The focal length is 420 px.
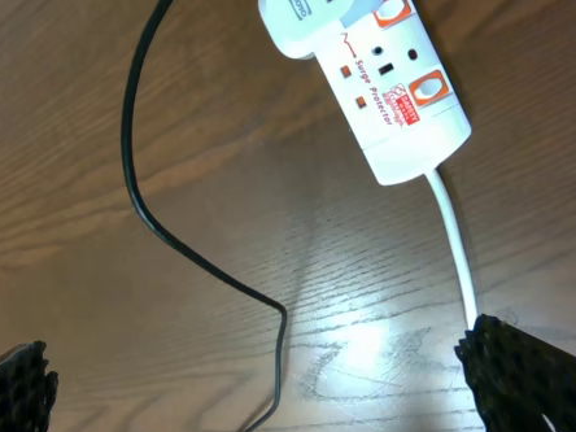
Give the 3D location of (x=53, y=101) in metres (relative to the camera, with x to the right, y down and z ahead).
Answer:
(-0.215, -0.105, 0.362)

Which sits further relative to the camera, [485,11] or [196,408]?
[196,408]

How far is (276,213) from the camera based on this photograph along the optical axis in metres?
0.34

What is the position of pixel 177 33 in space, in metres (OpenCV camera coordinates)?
(-0.087, -0.143, 0.319)

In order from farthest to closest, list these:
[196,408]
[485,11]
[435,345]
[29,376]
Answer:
[196,408]
[435,345]
[485,11]
[29,376]

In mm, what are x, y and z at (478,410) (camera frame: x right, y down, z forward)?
(36, 37, 85)

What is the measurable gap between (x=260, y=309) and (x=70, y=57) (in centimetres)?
27.6

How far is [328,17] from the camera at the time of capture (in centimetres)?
23.9

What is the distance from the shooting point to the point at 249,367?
387 mm

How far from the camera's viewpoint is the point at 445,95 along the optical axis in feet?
0.89

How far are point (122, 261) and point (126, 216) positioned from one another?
0.05 m

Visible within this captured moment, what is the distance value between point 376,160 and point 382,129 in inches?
0.81

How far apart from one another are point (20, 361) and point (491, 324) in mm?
98

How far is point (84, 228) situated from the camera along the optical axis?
391 millimetres

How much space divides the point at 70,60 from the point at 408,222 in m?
0.31

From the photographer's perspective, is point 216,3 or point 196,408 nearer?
point 216,3

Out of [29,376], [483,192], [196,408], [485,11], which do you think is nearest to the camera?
[29,376]

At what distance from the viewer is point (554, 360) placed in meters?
0.07

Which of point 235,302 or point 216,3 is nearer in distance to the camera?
point 216,3

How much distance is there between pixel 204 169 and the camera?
13.57 inches

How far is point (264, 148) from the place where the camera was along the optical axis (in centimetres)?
32.8

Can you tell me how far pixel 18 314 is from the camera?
0.45 metres

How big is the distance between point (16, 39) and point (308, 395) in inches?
16.38
